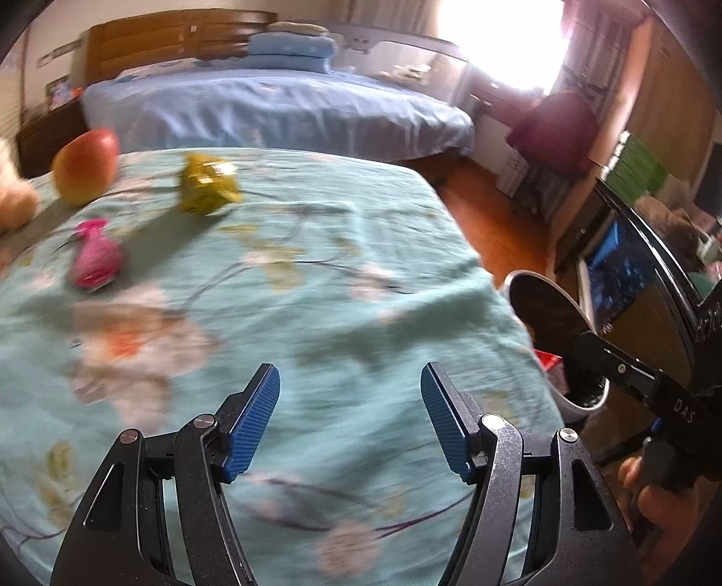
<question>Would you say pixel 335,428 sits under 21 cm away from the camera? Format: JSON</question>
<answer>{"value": true}</answer>
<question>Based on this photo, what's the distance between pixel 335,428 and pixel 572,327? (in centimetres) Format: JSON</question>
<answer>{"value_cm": 38.0}</answer>
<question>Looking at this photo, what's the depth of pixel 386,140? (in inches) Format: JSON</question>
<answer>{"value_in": 30.2}</answer>
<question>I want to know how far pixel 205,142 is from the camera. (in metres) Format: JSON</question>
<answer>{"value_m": 0.358}</answer>
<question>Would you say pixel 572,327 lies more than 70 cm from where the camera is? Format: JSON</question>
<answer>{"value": false}</answer>
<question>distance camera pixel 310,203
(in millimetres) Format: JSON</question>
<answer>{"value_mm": 255}</answer>
